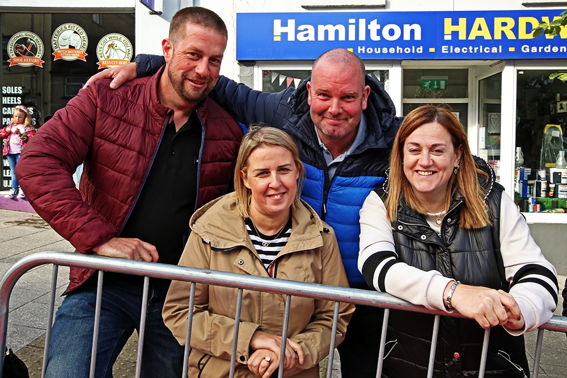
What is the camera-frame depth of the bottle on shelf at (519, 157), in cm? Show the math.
Edges: (519, 146), (519, 167)
Actual size parallel to the image plane ≈ 30.5 cm
Size in the image = 167 − 146 = 21 px
Focal length ≈ 490 px
Distance from the camera = focal length × actual size ÷ size in the image = 490 × 30.5 ÷ 21 = 711.7 cm
